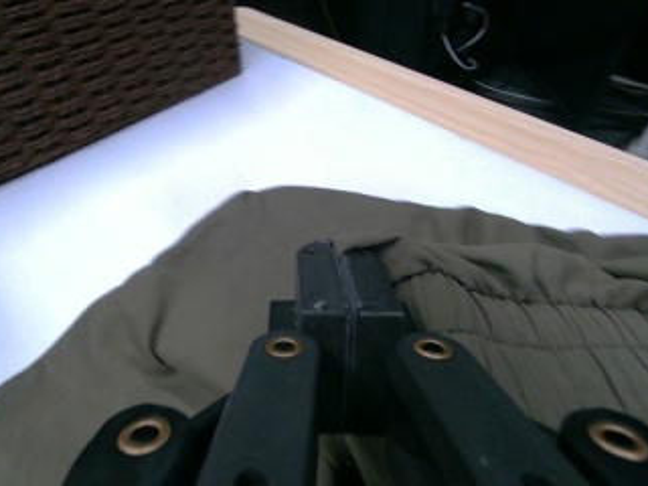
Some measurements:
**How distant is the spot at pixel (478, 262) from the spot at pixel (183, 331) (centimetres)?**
14.1 centimetres.

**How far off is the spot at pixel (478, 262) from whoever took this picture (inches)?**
8.4 inches.

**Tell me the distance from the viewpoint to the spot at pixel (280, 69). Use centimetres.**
40.9 centimetres.

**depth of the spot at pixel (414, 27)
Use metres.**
1.269 metres.

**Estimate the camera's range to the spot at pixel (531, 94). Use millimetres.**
1501 millimetres.

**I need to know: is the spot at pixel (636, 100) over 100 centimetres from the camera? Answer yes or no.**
Yes.

